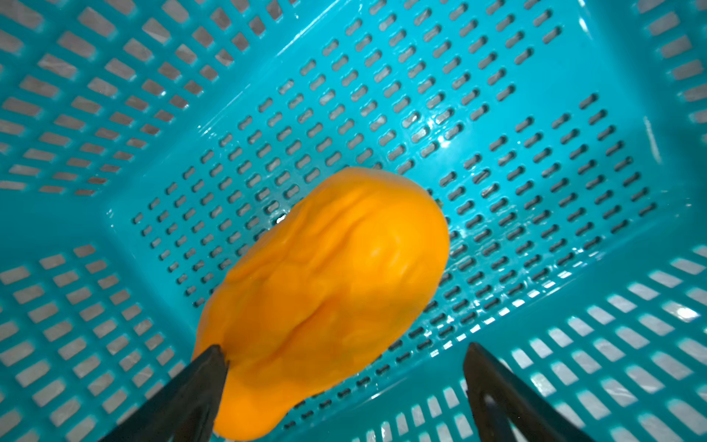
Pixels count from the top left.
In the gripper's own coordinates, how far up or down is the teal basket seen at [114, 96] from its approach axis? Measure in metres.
Up 0.083 metres.

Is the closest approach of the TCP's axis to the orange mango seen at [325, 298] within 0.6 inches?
No.

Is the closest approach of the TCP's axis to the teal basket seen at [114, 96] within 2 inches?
No.

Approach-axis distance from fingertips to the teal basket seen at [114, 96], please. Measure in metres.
0.054 metres.

